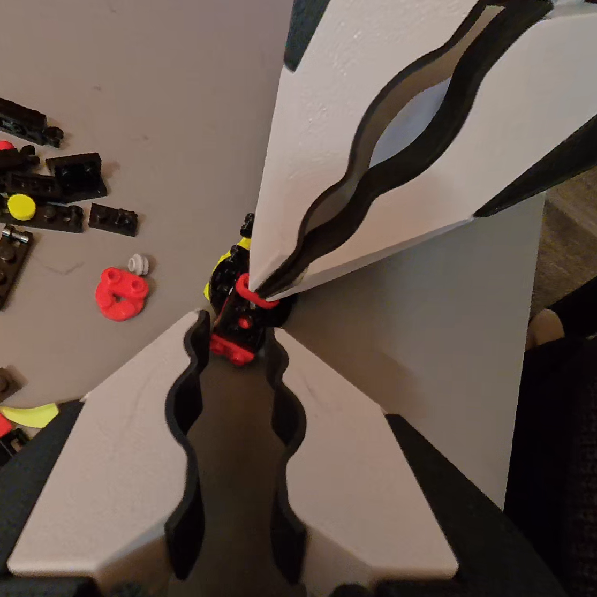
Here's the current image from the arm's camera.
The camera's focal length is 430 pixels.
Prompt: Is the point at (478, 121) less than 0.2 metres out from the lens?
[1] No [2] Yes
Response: [2]

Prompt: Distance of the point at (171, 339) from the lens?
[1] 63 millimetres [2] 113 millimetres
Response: [2]

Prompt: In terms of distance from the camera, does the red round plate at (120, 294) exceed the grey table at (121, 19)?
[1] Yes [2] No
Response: [2]

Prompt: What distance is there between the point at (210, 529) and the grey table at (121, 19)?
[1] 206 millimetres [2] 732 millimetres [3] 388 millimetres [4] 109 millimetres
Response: [1]

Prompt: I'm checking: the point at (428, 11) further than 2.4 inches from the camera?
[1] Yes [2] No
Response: [1]

